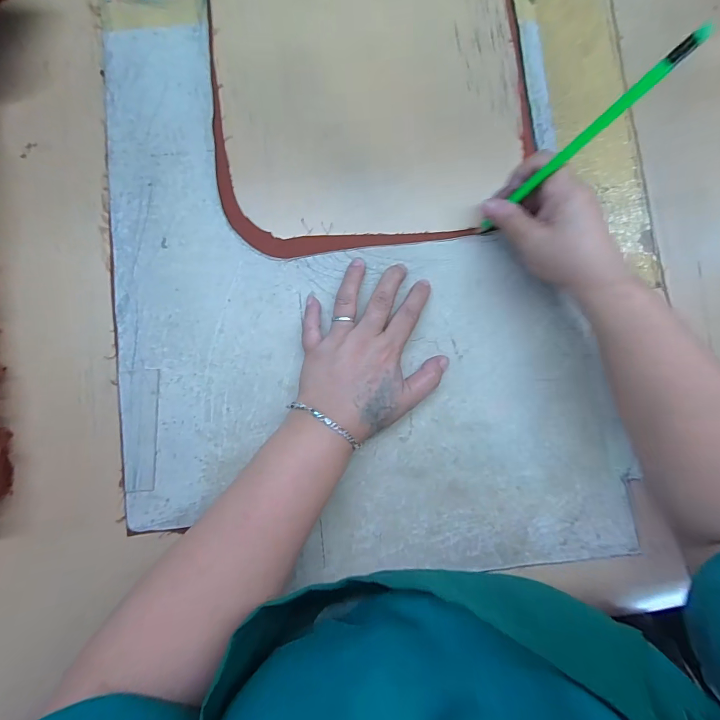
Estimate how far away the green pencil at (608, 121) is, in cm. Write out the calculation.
Edge pixels: (512, 203), (710, 25)
Real size across the line of sight ≈ 17.7 cm
Apparent size = √((710 - 512)² + (203 - 25)²) = 266 px
Focal length ≈ 380 px
Distance = focal length × real size / apparent size = 380 × 17.7 / 266 = 25.3 cm
